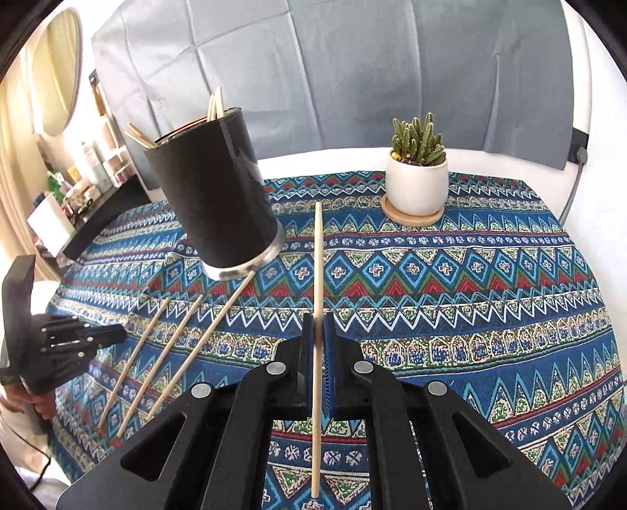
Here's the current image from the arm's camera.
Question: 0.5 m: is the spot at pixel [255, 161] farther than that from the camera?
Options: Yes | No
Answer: No

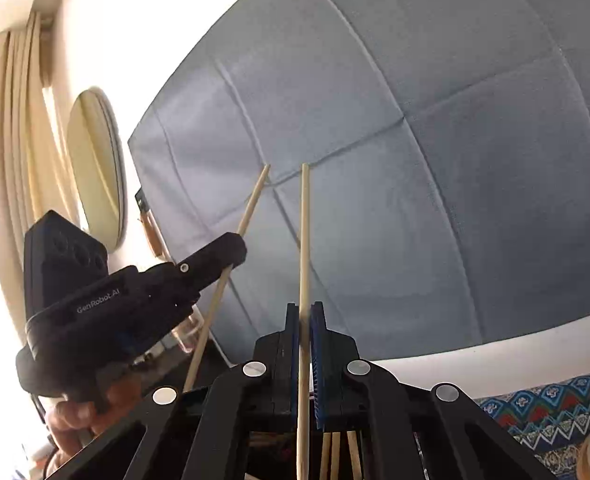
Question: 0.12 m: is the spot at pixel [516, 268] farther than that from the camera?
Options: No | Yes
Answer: Yes

